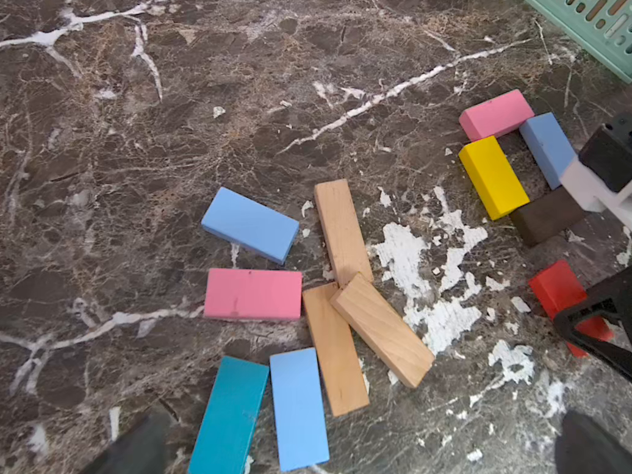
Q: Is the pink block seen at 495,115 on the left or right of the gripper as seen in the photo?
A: Right.
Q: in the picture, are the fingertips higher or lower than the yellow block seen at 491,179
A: Lower.
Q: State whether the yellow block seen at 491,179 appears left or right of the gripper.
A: Right.
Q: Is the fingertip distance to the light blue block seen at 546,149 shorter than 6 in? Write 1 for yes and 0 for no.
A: 0
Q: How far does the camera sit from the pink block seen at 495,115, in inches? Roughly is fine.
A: Approx. 14 in.
